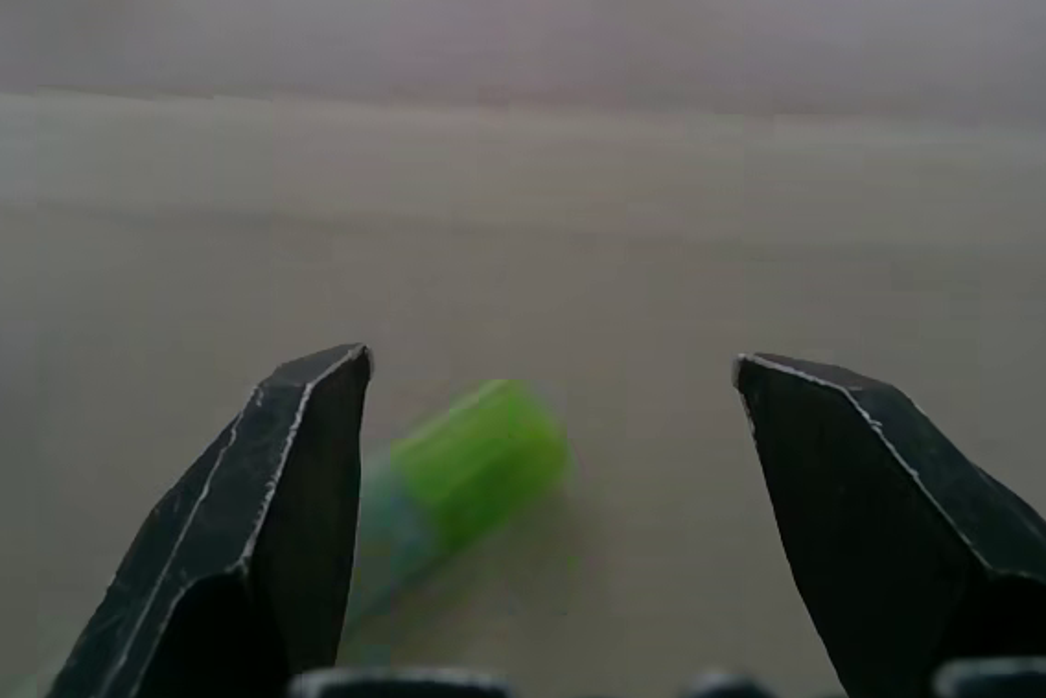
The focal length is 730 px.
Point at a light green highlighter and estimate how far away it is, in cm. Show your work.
Pixel: (485, 457)
Endpoints: (396, 444), (466, 543)
Apparent size = √((466 − 396)² + (543 − 444)²) = 121 px
Actual size ≈ 2.3 cm
Depth = focal length × actual size / apparent size = 730 × 2.3 / 121 = 13.9 cm
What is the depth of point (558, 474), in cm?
14.4
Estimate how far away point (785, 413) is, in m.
0.088
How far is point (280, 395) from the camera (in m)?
0.075
